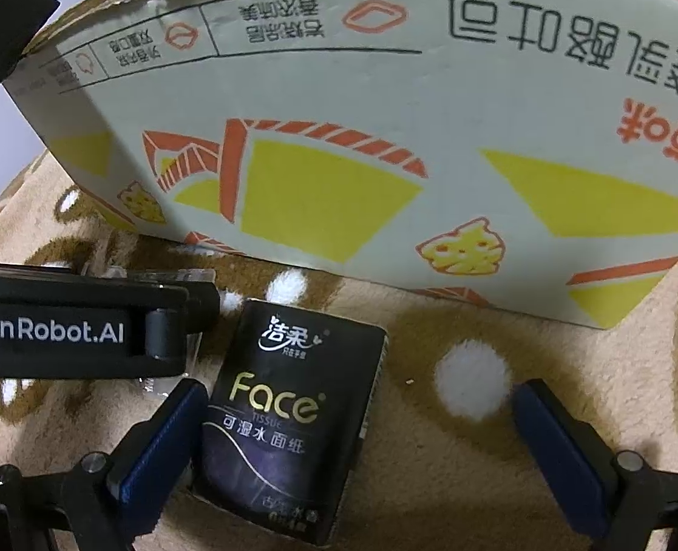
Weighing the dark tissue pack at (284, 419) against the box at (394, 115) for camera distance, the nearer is the box.
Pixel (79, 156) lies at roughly 121 mm from the camera.
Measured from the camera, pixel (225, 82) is 74 mm away.
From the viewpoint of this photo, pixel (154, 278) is 158 mm away.
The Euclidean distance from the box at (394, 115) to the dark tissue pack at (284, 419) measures 80 mm.
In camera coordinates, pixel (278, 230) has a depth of 124 mm.
